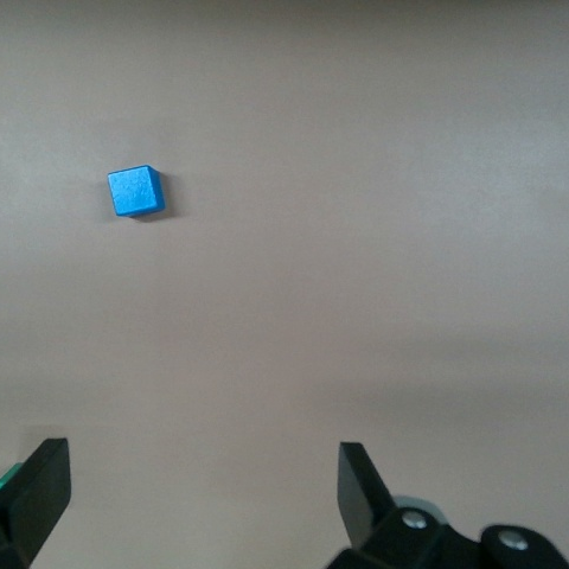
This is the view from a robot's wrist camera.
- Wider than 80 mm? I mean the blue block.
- nope
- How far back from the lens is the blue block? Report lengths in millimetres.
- 516 mm
